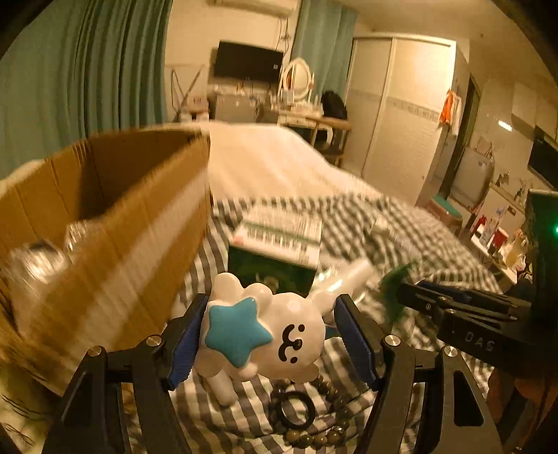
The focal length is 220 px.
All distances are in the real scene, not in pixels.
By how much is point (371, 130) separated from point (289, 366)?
2.78m

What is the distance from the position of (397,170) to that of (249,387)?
8.145 ft

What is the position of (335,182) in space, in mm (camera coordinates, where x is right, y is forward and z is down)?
(144, 535, -113)

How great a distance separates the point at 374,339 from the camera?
0.07m

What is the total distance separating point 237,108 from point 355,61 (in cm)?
184.2

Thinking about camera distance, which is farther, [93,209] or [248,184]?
[248,184]

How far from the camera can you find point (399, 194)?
6.990ft

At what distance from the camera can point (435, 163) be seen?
5.780 feet

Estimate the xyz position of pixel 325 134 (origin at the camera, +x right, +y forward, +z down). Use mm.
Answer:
(564, 2418, -1112)

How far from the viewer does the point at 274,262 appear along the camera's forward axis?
0.578ft

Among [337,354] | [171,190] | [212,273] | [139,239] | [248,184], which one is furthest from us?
[248,184]

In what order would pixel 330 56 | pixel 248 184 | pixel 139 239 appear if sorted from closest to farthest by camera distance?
1. pixel 139 239
2. pixel 248 184
3. pixel 330 56

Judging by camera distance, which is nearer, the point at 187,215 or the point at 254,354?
the point at 254,354

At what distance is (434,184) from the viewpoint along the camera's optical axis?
1.99 meters

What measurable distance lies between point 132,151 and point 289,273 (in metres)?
0.27

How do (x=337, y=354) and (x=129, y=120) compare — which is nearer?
(x=337, y=354)

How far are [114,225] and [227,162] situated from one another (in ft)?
1.33

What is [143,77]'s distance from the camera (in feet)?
4.89

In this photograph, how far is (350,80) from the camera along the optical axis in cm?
239.8

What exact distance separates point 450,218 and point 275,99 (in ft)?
6.75

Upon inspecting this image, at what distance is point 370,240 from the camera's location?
1.133 ft

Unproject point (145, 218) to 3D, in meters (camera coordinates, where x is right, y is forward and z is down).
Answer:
(-0.083, 0.118, -0.007)

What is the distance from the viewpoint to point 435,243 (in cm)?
34.1
